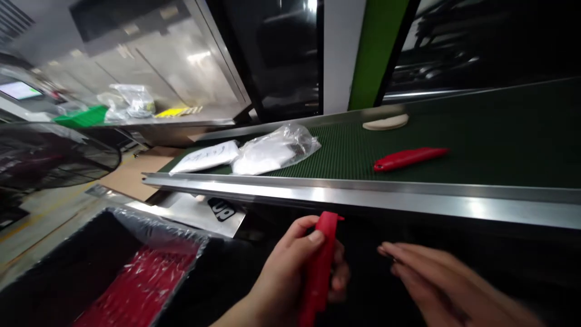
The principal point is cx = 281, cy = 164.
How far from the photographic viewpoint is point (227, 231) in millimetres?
547

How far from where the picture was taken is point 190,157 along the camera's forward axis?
53.1 centimetres

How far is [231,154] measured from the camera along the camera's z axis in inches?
18.83

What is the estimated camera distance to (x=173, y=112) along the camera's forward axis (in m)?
0.619

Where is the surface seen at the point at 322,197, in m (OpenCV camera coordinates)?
(0.077, 0.083, 0.272)

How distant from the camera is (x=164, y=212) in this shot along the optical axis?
0.694 m

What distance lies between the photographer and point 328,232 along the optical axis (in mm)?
155

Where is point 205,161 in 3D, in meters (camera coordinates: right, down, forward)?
(-0.255, -0.014, 0.485)

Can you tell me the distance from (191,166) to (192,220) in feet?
1.185

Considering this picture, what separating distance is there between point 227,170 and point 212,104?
0.401 metres

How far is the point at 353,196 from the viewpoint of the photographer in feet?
0.831

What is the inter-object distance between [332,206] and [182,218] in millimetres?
684

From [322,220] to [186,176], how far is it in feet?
1.476

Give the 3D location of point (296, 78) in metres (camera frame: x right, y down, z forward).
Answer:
(0.102, -0.821, 1.041)

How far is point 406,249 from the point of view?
0.130 metres

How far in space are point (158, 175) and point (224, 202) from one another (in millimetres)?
298

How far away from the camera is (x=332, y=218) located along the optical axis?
0.539 feet

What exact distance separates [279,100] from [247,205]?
0.757m
